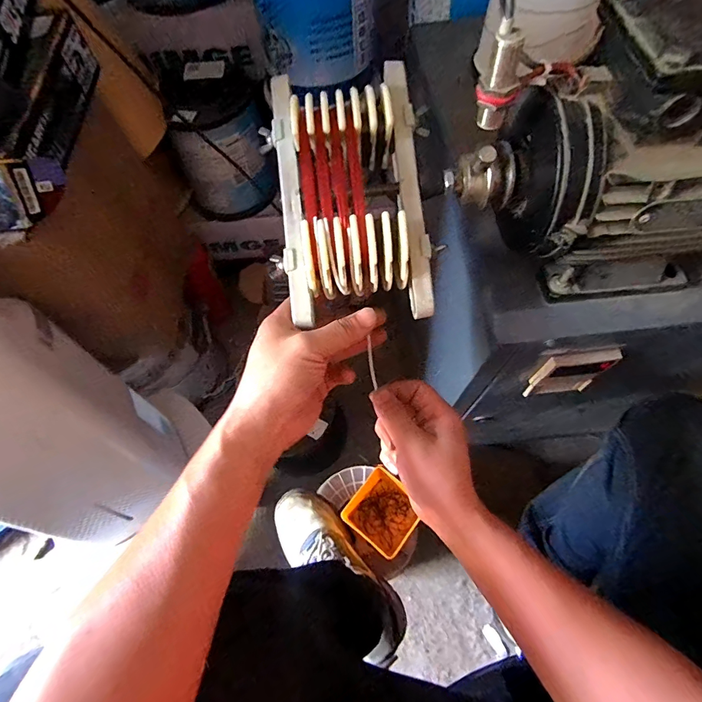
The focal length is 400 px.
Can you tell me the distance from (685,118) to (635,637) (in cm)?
34.2

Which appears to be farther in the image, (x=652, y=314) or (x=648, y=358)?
(x=648, y=358)

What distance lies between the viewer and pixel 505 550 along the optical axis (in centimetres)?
29.8

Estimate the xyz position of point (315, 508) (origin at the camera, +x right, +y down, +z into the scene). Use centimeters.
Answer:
(-5.8, 26.1, 65.9)

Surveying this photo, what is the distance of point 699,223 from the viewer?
0.288 meters

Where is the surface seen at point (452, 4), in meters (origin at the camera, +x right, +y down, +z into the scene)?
(0.138, -0.474, 0.545)

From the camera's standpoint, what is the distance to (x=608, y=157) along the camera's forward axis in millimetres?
268

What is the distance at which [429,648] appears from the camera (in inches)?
30.66

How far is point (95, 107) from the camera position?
533 millimetres

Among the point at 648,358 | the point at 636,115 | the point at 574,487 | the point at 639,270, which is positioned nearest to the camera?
the point at 636,115

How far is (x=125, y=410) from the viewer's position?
603 mm

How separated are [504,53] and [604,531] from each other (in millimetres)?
585

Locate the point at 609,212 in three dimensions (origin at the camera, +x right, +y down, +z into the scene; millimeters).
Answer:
(183, -98, 281)

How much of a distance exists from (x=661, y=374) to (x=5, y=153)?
30.55 inches

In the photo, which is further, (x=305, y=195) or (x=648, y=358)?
(x=648, y=358)

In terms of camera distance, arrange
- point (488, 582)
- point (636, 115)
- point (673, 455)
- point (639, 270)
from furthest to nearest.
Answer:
point (673, 455)
point (639, 270)
point (488, 582)
point (636, 115)

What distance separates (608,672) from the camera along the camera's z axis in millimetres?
267

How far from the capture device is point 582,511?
580mm

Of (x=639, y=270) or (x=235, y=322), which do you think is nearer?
(x=639, y=270)

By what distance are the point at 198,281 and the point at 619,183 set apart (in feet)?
2.788

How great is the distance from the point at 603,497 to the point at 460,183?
0.484 m

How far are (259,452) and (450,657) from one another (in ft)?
2.558

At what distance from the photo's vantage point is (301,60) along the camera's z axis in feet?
1.957
